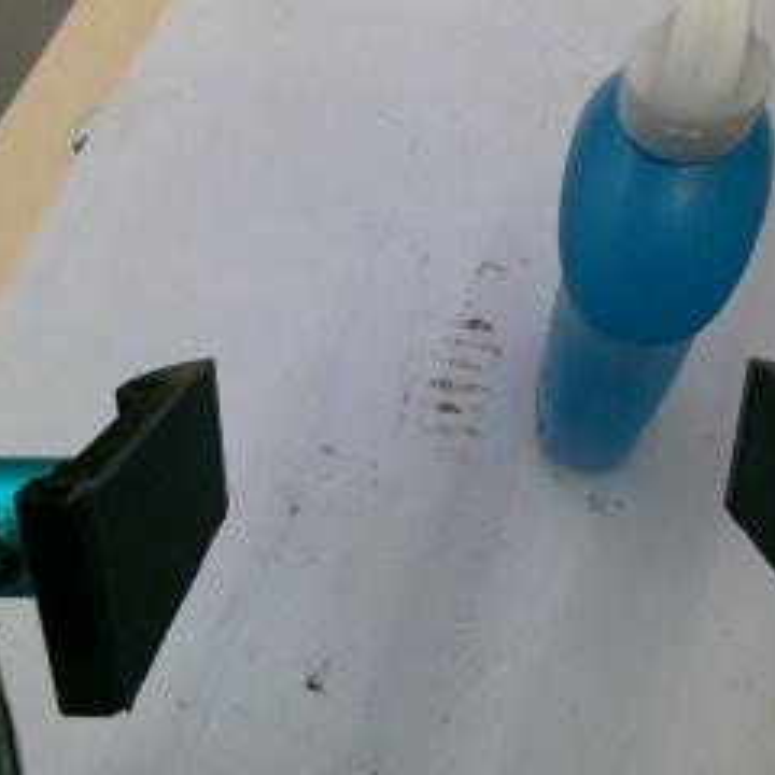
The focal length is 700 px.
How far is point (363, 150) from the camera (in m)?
0.399
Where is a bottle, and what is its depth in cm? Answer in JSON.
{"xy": [670, 153], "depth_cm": 16.2}
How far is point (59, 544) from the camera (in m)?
0.068
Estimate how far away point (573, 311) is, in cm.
19.9
